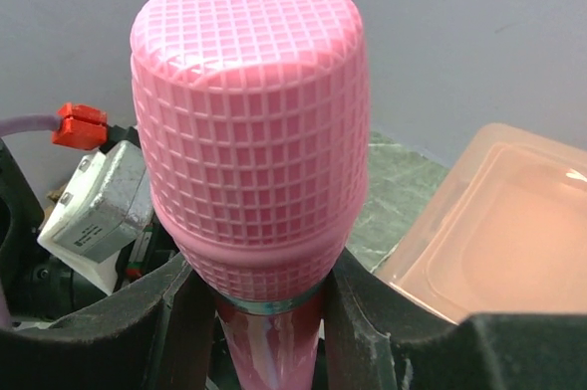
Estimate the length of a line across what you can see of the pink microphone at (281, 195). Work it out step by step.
Real size: about 4.0 cm
Endpoints: (154, 205), (366, 190)
Size in pixels = sqrt((366 - 154)^2 + (205 - 190)^2) = 213 px
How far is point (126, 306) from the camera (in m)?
0.083
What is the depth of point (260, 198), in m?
0.069
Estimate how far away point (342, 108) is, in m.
0.066
